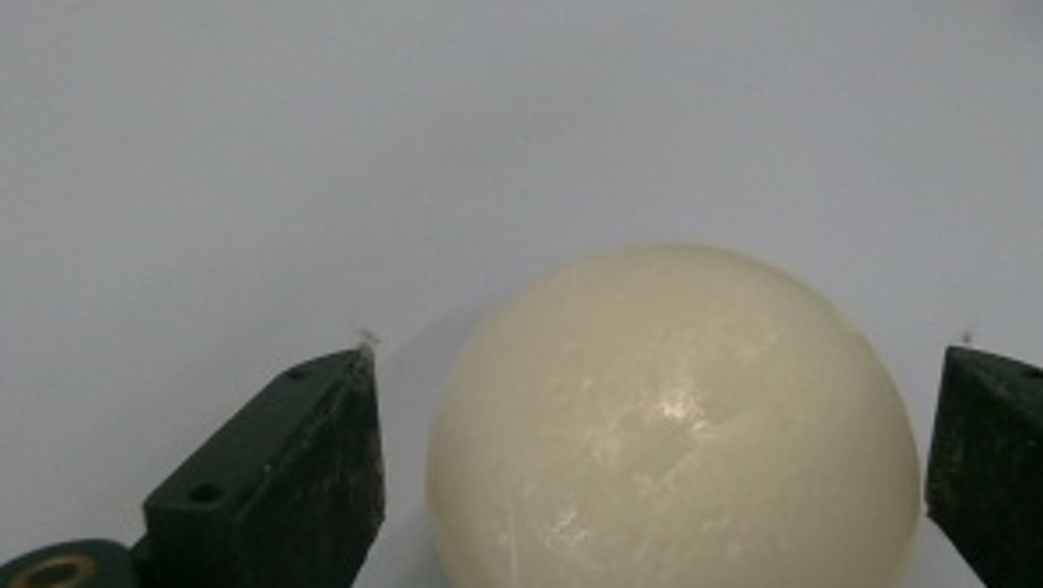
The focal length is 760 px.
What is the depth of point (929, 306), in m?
0.146
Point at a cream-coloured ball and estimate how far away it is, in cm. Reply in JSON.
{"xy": [673, 453], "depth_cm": 9.4}
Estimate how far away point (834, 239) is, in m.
0.153
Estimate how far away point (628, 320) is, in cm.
10.3
